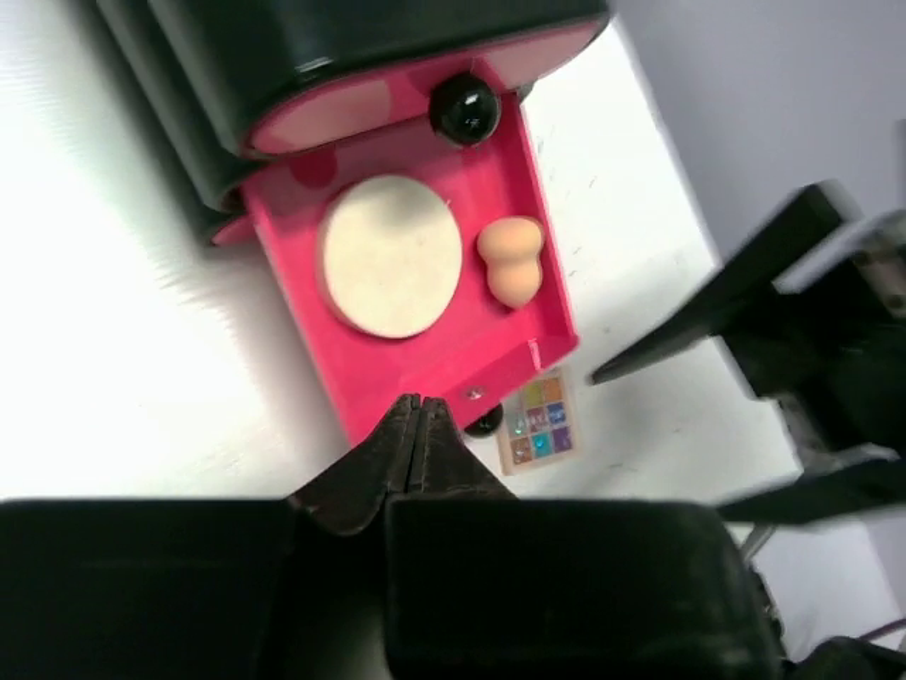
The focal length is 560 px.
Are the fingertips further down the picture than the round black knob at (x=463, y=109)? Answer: yes
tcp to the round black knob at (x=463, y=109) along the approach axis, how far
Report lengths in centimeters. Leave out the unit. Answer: 13.6
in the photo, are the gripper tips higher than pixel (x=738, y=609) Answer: yes
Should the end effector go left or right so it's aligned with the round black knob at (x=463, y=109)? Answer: right
